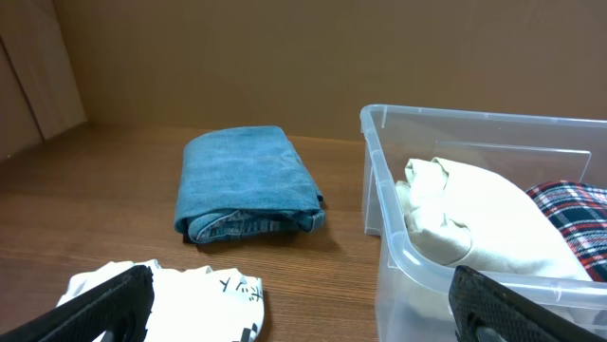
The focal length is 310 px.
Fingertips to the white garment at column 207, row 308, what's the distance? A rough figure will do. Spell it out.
seven inches
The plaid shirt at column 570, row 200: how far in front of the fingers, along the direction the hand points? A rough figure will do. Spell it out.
eight inches
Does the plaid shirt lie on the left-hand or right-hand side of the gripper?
right
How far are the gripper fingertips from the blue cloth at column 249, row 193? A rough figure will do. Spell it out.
ten inches
